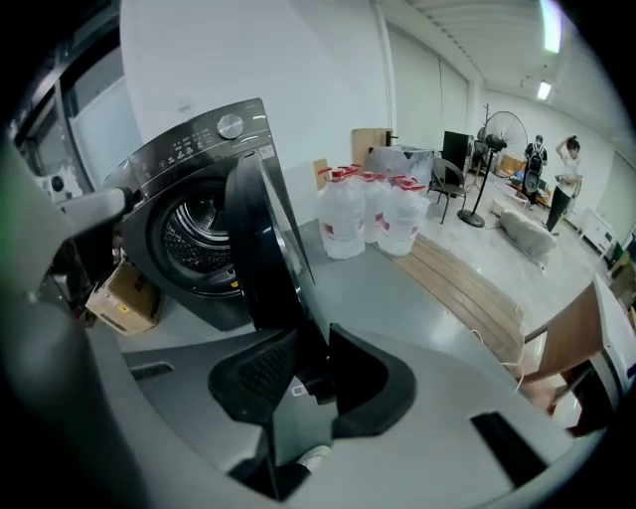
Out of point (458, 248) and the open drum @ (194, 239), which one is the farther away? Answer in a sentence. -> Of point (458, 248) and the open drum @ (194, 239), the camera is farther from point (458, 248).
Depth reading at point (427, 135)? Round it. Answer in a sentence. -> The camera depth at point (427, 135) is 188 cm.
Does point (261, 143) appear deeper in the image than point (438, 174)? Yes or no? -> no
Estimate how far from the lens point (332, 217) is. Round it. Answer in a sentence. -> From where the picture was taken, point (332, 217) is about 80 cm away.
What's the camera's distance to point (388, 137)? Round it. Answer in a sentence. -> From where the picture was taken, point (388, 137) is about 138 cm away.
